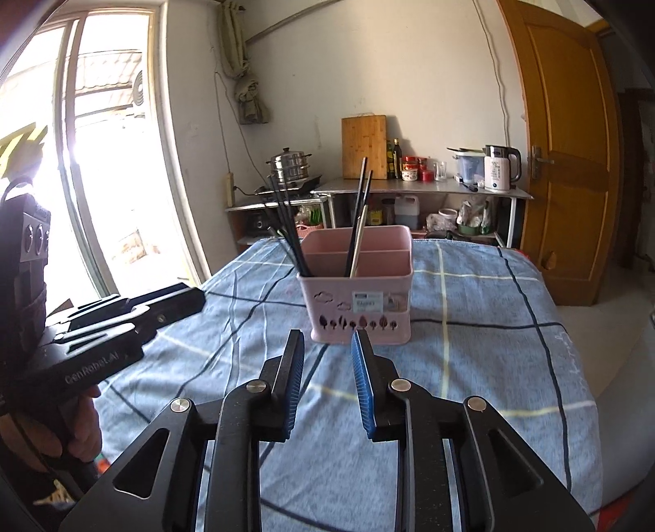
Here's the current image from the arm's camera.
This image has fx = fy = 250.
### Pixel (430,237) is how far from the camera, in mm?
1370 mm

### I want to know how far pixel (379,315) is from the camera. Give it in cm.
32 cm

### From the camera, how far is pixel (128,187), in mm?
2415 mm

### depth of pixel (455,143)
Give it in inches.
51 in

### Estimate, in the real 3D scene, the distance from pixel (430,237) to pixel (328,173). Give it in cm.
85 cm

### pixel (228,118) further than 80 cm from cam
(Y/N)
Y

